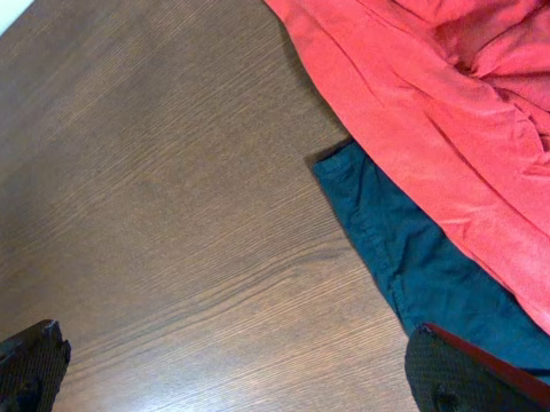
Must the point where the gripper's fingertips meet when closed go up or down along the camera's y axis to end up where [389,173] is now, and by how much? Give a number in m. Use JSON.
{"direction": "up", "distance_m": 0.062}

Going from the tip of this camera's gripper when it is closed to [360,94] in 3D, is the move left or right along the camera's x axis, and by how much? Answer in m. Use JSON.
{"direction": "right", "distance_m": 0.079}

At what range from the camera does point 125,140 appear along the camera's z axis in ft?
1.295

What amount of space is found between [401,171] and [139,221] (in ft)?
0.890

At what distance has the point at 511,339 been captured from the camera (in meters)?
0.313

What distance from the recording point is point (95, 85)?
39.6 centimetres

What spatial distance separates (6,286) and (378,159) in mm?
481

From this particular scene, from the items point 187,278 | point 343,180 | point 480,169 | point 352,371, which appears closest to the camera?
point 480,169

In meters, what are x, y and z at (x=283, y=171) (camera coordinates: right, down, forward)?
(0.007, -0.034, 0.362)

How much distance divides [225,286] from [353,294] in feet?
0.421

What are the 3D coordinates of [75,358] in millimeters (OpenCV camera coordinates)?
(-249, 191, 439)

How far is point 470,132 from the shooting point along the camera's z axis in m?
0.291

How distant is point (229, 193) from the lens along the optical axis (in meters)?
0.375

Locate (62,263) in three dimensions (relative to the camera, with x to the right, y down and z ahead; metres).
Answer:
(-0.260, 0.071, 0.429)

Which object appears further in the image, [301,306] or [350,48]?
[301,306]

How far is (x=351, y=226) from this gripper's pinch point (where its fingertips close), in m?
0.265

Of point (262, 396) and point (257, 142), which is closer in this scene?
point (257, 142)

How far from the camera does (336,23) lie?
0.301m

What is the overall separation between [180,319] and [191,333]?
19 mm

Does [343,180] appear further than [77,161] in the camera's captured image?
No

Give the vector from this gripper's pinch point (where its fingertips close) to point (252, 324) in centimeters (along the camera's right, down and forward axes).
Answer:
(-1.3, 8.8, 29.0)

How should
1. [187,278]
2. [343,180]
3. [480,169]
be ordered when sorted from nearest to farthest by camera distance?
[480,169], [343,180], [187,278]

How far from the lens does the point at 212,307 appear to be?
0.392m

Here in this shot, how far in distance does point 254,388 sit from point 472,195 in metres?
0.279

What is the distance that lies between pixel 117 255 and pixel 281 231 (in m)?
0.194

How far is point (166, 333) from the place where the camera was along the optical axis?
40.7 cm

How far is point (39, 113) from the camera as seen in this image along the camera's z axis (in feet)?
1.364
